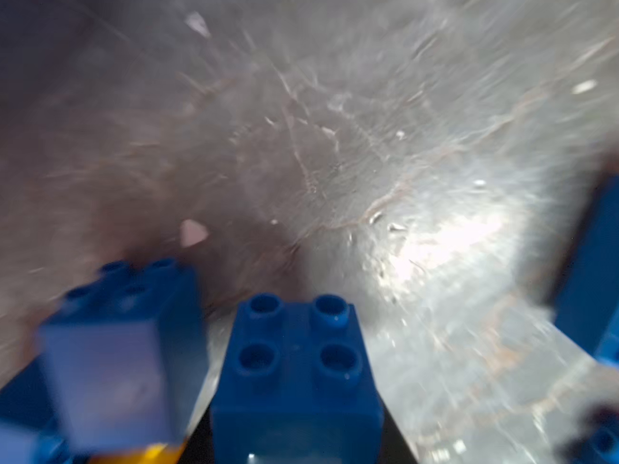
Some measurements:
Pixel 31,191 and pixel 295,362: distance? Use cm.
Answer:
10.2 cm
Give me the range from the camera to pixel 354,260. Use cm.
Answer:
11.0 cm
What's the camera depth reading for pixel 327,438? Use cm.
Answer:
6.4 cm
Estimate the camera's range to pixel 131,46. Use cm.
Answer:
8.9 cm
